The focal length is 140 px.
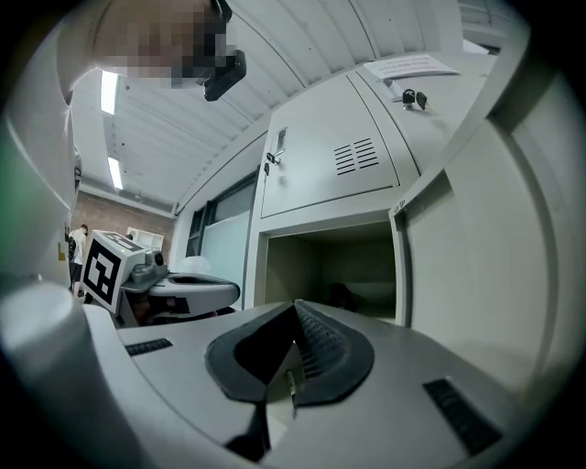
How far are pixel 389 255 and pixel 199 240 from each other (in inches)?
117.43

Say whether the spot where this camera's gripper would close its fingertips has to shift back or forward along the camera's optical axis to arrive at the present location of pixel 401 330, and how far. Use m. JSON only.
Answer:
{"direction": "back", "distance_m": 0.050}

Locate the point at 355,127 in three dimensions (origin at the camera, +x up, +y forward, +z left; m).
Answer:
(0.193, 0.203, -0.111)

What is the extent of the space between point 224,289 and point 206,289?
0.069ft

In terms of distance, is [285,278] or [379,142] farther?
[285,278]

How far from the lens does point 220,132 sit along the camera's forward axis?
55.75 inches

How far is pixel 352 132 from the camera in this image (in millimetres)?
205

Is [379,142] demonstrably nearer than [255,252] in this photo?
Yes

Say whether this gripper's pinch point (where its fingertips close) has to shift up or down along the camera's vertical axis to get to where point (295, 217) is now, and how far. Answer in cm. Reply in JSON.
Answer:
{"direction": "up", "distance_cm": 8.2}

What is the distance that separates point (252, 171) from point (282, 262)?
183.6cm

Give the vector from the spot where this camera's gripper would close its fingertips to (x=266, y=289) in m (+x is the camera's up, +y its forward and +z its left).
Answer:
(-0.073, 0.188, 0.055)

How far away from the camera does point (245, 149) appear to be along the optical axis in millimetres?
1474

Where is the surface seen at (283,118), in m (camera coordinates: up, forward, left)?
(0.358, 0.356, 0.034)

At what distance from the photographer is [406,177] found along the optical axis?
0.14 m

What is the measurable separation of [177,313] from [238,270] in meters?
1.58

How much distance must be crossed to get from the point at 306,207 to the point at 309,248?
286mm

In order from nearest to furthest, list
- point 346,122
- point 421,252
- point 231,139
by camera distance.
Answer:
point 421,252 → point 346,122 → point 231,139

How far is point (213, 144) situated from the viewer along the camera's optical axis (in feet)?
5.23

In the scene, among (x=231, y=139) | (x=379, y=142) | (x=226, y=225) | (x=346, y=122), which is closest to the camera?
(x=379, y=142)

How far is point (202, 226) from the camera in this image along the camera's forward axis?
2507mm

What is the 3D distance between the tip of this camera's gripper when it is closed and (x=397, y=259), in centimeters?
13.1

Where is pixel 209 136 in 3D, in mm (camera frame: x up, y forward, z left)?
(1302, 1443, 1133)

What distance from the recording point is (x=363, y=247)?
1.726 feet

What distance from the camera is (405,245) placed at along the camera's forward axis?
0.433 ft

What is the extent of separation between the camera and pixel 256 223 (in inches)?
11.80

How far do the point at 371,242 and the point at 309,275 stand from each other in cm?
27.7

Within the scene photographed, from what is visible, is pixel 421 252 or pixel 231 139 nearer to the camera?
pixel 421 252
